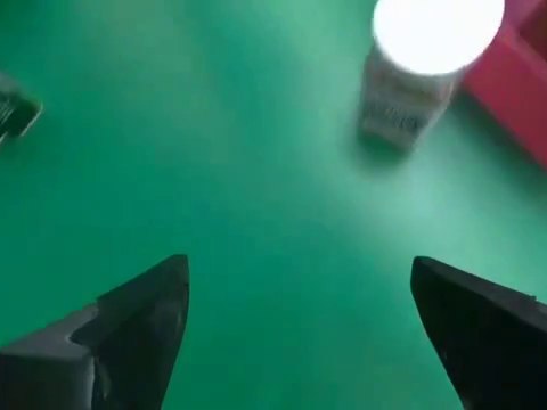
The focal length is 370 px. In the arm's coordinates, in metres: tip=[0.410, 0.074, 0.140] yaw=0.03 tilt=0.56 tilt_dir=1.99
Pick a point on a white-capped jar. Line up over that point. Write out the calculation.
White-capped jar: at (432, 33)
Going straight down, the gripper lands at: (334, 265)
Offset right in the picture ~ 0.047 m
Offset up in the picture ~ 0.089 m
Picture right, in the arm's axes = (cos(yaw), sin(yaw)) = (cos(0.03), sin(0.03)) = (1.000, 0.030)
Picture up, in the arm's axes = (-sin(yaw), cos(yaw)) = (-0.030, 1.000)
Move = offset right * picture right + offset up * picture up = 0.047 * (1.000, 0.030) + 0.089 * (-0.030, 1.000) = (0.044, 0.090) m
Goal = tip + move = (0.410, 0.074) + (0.044, 0.090) = (0.454, 0.164) m
Distance to move = sqrt(0.044**2 + 0.090**2) = 0.100 m
Lined up before the move (within 0.02 m)? 0.100 >= 0.02, so no
